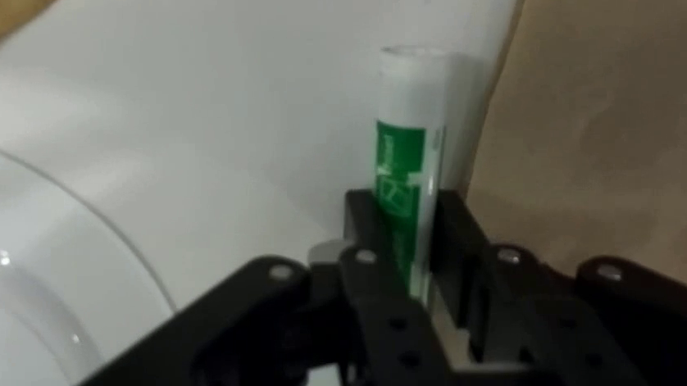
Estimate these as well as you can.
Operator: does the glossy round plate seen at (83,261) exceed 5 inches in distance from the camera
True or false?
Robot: true
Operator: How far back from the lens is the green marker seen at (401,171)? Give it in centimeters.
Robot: 15.0 centimeters
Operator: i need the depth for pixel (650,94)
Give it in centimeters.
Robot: 18.6 centimeters
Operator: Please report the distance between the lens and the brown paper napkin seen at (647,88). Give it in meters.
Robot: 0.185 meters
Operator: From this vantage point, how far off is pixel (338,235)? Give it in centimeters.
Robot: 18.4 centimeters
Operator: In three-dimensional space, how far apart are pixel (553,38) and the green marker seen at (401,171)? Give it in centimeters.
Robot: 6.3 centimeters
